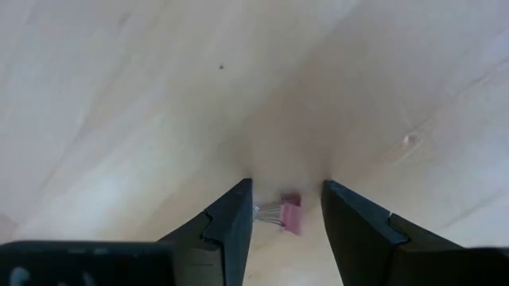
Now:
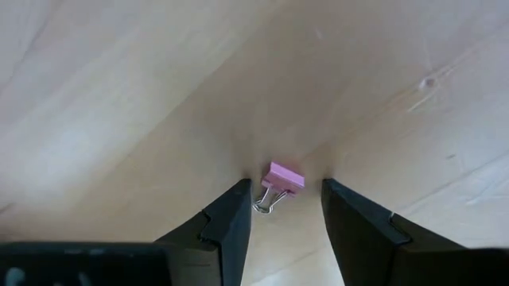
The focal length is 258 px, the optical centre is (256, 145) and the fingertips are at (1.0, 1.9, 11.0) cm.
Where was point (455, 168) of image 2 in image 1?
[452, 210]
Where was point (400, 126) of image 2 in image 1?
[393, 176]
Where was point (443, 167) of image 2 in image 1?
[439, 209]
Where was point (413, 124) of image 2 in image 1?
[404, 173]
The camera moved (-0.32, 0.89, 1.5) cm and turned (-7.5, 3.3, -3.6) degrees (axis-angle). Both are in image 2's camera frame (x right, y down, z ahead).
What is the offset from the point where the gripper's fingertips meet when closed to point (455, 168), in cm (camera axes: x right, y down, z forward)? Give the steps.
Same point in image 1: (452, 210)
Lens distortion: small
With the camera's turn undone = (452, 210) rotated by (7.5, -3.3, 3.6) degrees = (422, 184)
Shift in x = 422 - 455 = -33 px
Pixels from centre = 422 - 256 = 166 px
Depth = (focal length * move right - pixels from centre * move ahead) / shift = (258 * (-0.32) - 166 * 1.5) / (-33) = (-82.56 - 249) / (-33) = -331.56 / (-33) = 10.0 cm
Right of the camera = (x - centre x) * depth / focal length = (455 - 256) * 10.0 / 258 = 7.7 cm
Down from the camera = (y - centre y) * depth / focal length = (168 - 145) * 10.0 / 258 = 0.9 cm
Offset = (right, down, depth) - fingertips = (7.7, 0.9, 10.0) - (1.0, 1.9, 11.0) = (6.7, -1.0, -1.0) cm
Between the fingers? no
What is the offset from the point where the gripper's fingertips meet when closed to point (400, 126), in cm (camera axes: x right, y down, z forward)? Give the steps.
Same point in image 1: (393, 176)
Lens distortion: small
With the camera's turn undone = (393, 176) rotated by (7.5, -3.3, 3.6) degrees = (372, 149)
Shift in x = 372 - 400 = -28 px
Pixels from centre = 372 - 256 = 116 px
Depth = (focal length * move right - pixels from centre * move ahead) / shift = (258 * (-0.32) - 116 * 1.5) / (-28) = (-82.56 - 174) / (-28) = -256.56 / (-28) = 9.2 cm
Right of the camera = (x - centre x) * depth / focal length = (400 - 256) * 9.2 / 258 = 5.1 cm
Down from the camera = (y - centre y) * depth / focal length = (126 - 145) * 9.2 / 258 = -0.7 cm
Offset = (right, down, depth) - fingertips = (5.1, -0.7, 9.2) - (1.0, 1.9, 11.0) = (4.1, -2.6, -1.8) cm
Between the fingers? no
